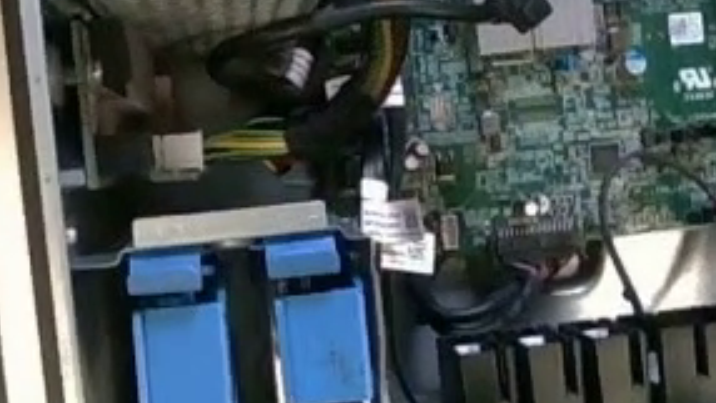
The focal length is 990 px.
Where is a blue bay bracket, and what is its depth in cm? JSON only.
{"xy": [321, 301], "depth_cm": 22.8}
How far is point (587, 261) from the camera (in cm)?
37.8
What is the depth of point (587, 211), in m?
0.373
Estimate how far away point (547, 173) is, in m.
0.371
